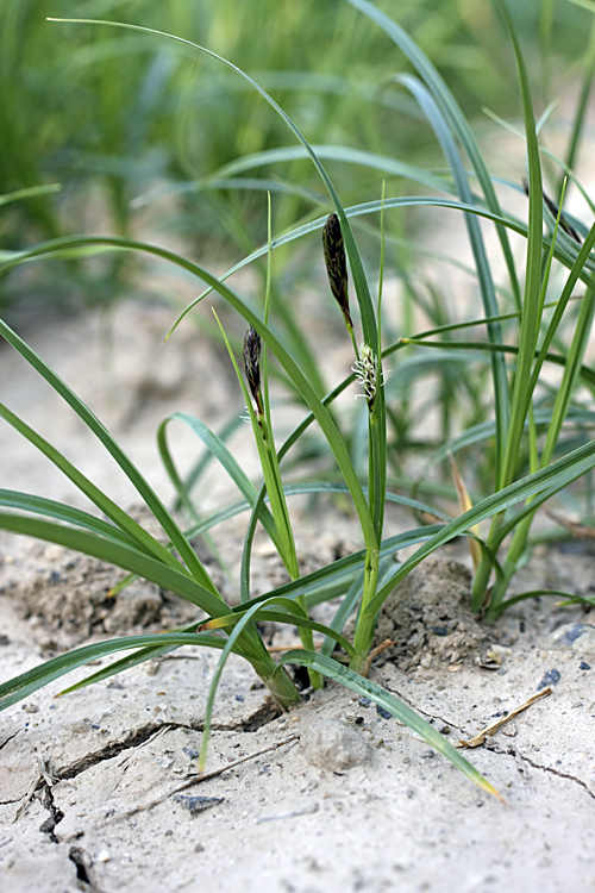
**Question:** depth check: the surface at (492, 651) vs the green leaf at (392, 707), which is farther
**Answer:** surface at (492, 651)

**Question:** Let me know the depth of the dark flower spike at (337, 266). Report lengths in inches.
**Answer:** 7.8

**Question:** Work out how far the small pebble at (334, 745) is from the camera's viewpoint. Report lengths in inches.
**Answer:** 8.6

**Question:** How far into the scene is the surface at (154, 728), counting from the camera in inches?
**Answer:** 9.4

